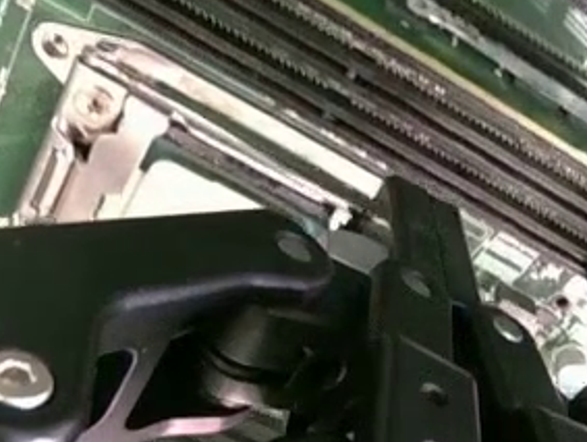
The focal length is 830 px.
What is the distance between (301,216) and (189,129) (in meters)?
0.030

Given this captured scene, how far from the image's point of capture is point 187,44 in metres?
0.165

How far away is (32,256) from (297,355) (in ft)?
0.125

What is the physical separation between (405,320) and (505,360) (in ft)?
0.055

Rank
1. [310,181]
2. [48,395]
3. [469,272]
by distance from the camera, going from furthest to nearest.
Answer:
[310,181], [469,272], [48,395]

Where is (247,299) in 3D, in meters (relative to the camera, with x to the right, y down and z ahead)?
(-0.006, 0.010, 0.104)

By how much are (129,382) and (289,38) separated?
0.085m

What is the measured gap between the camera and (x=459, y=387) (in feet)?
0.303

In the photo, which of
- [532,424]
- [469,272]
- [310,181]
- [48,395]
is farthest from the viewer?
[310,181]

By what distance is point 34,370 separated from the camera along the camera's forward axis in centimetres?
7.4

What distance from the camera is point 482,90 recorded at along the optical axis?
0.130 metres

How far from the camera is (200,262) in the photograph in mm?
100

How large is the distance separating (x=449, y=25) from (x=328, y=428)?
0.076 meters

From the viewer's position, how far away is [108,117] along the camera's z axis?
17.4 cm

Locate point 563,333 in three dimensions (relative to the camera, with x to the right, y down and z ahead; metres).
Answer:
(0.066, 0.027, 0.196)

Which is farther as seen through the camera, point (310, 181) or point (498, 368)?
point (310, 181)

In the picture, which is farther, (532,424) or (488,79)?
(488,79)

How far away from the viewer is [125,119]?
172mm

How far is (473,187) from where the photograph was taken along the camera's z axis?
17.2cm

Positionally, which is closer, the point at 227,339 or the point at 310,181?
the point at 227,339

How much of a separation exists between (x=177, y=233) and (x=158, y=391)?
0.81 inches

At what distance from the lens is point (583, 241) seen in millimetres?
179

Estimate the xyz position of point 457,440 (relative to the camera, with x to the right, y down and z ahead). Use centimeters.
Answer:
(1.7, 2.3, 8.3)
